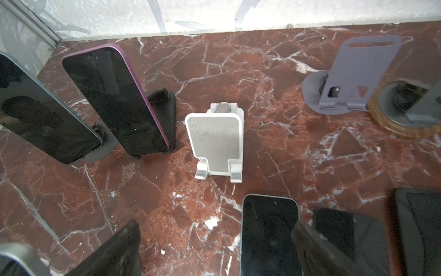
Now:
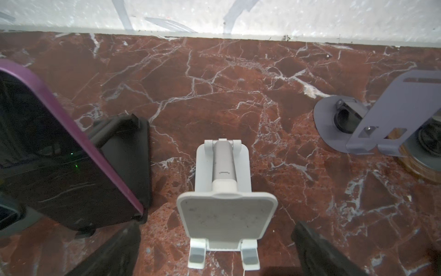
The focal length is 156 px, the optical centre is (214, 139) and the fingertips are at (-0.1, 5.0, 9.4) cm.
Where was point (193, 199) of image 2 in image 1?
[193, 117]
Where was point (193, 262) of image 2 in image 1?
[198, 175]
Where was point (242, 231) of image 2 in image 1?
[226, 150]
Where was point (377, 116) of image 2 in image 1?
[338, 77]
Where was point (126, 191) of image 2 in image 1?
[160, 128]
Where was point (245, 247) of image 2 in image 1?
[233, 170]
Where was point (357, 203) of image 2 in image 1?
[329, 151]
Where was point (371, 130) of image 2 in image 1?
[339, 91]
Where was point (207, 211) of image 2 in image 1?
[202, 128]
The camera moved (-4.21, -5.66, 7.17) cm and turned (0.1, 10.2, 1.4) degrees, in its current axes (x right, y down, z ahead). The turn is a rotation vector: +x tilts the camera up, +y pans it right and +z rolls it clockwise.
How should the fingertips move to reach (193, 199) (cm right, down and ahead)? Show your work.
Same point in image 1: (193, 117)
Lens distortion: small, but non-square pixels can throw off triangulation
Depth by eye ≈ 9.7 cm
Right of the camera ≈ -1.3 cm
Down from the camera ≈ 3.5 cm
Offset = (right, down, depth) − fingertips = (-1.3, 3.5, 9.7) − (-0.1, 5.0, 9.4) = (-1.2, -1.5, 0.3) cm
Between the fingers? maybe
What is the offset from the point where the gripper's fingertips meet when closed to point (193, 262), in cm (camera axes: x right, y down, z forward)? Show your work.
Same point in image 1: (198, 175)
Lens distortion: small
Without the rotation = (198, 175) rotated by (-0.1, -10.2, -1.4) degrees = (170, 177)
Disparity in y = 177 − 262 = -85 px
Pixels from centre = 177 − 139 = 38 px
Depth = (focal length × move down − pixels from centre × move ahead) / disparity = (156 × (-5.66) − 38 × 7.17) / (-85) = (-882.96 − 272.46) / (-85) = -1155.42 / (-85) = 13.6 cm
Right of the camera ≈ -1.8 cm
Down from the camera ≈ 10.1 cm
Offset = (right, down, depth) − fingertips = (-1.8, 10.1, 13.6) − (-0.1, 5.0, 9.4) = (-1.7, 5.1, 4.2) cm
Between the fingers? no
